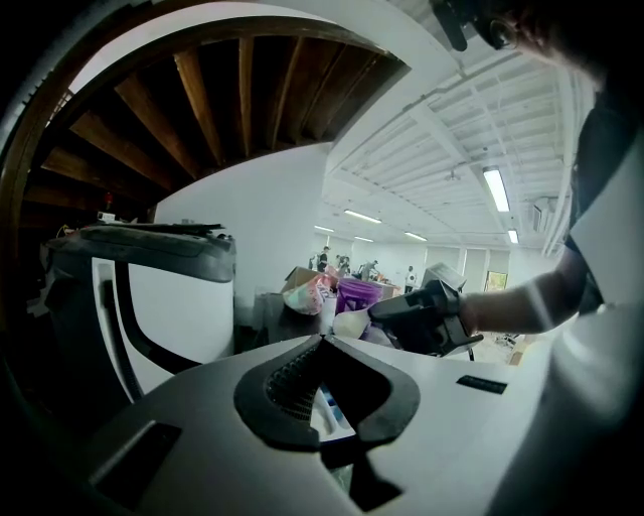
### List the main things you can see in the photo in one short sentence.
A purple container, a bag, a cardboard box, a black-and-white bin-like object, wooden beams, ceiling lights and a person's arm are in view.

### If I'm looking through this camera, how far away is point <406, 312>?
0.21 meters.

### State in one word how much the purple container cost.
Unknown

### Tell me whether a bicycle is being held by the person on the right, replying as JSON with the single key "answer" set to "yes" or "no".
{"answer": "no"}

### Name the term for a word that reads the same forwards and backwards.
A palindrome

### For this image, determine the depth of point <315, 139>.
1.50 meters.

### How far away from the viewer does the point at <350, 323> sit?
0.22 meters.

